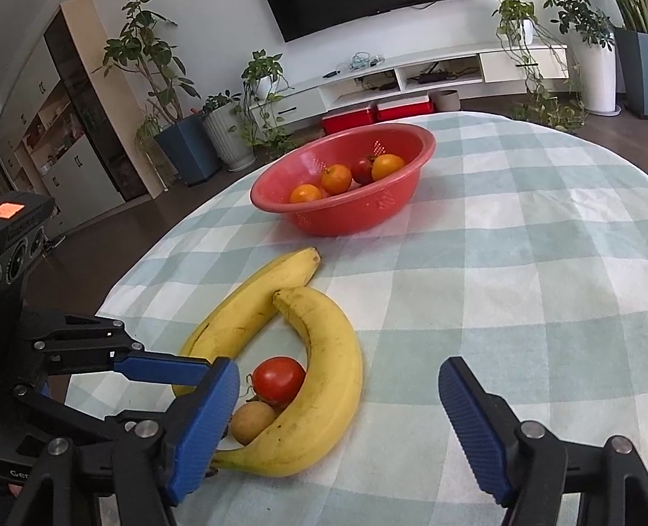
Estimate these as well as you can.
- measured depth of the point at (522, 74): 141.3 centimeters.
- the point at (205, 282) depth (from camera): 34.0 centimeters.
- camera-to-point at (80, 141) distance: 274.6 centimeters.
- camera depth of the point at (564, 197): 24.4 centimeters.
- the point at (564, 197) → the point at (53, 175) length: 489.0 centimeters.
- which farther the point at (363, 287) vs the point at (375, 511): The point at (363, 287).
- depth of the point at (53, 175): 322.2 centimeters.
